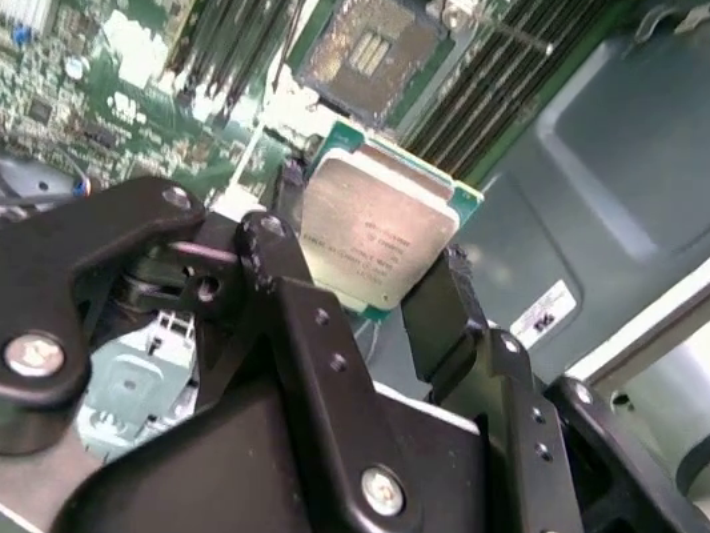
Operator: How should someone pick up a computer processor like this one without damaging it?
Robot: By its edges, avoiding the contacts
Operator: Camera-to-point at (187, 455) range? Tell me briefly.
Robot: Somewhere near 0.062 metres.
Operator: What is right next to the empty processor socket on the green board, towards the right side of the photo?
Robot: A row of long dark memory slots
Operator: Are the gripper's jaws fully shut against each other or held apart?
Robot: The jaws are held apart, partly closed around a chip.
